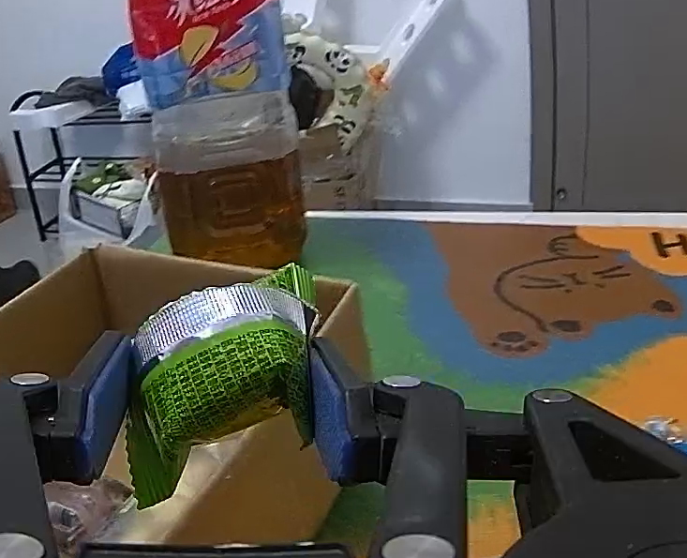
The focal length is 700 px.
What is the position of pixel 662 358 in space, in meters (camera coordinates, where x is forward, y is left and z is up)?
(0.390, -0.193, -0.052)

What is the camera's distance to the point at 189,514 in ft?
0.62

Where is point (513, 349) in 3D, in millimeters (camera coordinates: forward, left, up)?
(417, -104, -44)

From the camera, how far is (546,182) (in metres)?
1.97

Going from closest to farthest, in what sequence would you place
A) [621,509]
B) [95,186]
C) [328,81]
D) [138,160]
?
[621,509] → [328,81] → [95,186] → [138,160]

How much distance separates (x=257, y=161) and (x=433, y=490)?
0.43 meters

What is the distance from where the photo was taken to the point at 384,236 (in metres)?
0.56

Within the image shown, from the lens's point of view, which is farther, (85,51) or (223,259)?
(85,51)

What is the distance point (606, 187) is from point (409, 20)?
751 mm

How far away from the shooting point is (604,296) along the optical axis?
453mm

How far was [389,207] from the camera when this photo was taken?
2127mm

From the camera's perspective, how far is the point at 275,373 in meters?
0.12

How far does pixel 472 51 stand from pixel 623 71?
432mm

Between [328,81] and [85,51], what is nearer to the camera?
[328,81]

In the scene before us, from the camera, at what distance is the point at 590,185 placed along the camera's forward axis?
194.2cm

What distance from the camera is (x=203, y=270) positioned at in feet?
1.07

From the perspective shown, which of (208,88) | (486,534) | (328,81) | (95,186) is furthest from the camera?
(95,186)

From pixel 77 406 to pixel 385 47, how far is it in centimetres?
182.0

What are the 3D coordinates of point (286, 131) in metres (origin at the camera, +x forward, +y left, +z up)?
(0.487, 0.040, 0.104)

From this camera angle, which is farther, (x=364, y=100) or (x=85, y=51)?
(x=85, y=51)

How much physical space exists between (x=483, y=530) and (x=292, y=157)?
304mm

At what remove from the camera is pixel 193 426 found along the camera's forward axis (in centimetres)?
12.1

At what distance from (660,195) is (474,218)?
1578 millimetres
